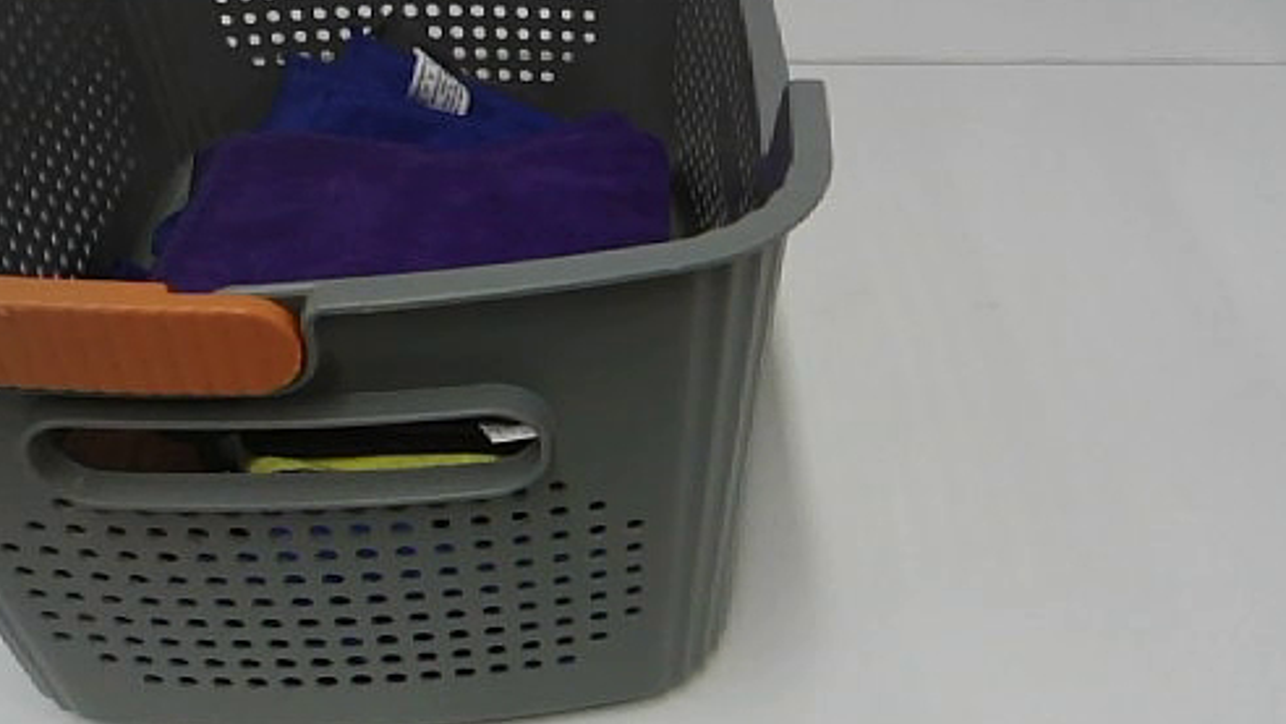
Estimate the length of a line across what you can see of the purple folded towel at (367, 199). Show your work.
True size ~ 18.6 cm
Opposite edges: (179, 217), (668, 172)
Size in pixels = sqrt((668 - 179)**2 + (217 - 172)**2) = 491 px
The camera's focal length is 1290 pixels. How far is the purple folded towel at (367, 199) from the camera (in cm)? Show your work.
Depth = focal length * true size / size in pixels = 1290 * 18.6 / 491 = 48.9 cm
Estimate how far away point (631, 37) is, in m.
0.562
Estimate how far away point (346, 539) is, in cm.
32.9
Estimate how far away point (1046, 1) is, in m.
0.713
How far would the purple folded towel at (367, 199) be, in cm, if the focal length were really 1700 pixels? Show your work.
Depth = focal length * true size / size in pixels = 1700 * 18.6 / 491 = 64.4 cm
